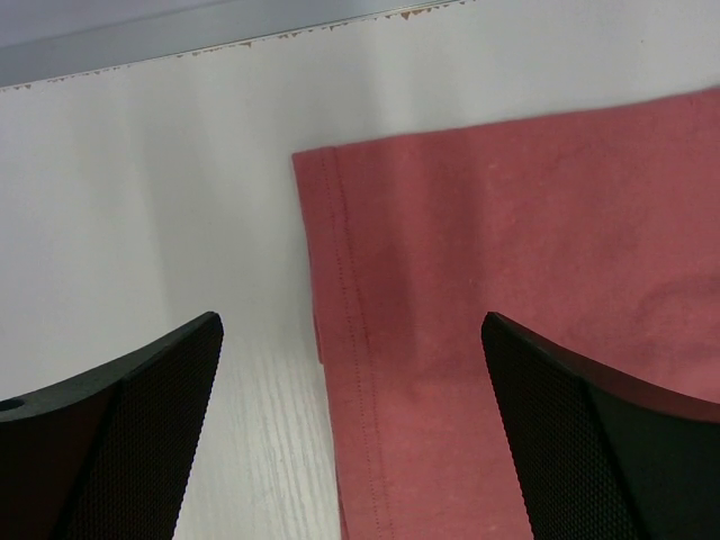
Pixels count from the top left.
Depth reading at the surface at <501, 113>? -> 194 millimeters
Report the depth value at the surface at <695, 361>. -> 191 millimeters
What distance is the surface at <519, 296> from the camera at? -> 195 millimeters
is the surface at <138, 514> behind the surface at <412, 350> depth-wise -> no
Let me check the distance from the surface at <327, 185> to the surface at <412, 350>. -> 83 millimeters
Is the surface at <327, 185> less than 300 millimeters out from the lens? -> yes
What's the camera depth reading for the surface at <693, 174>? -> 188 millimeters
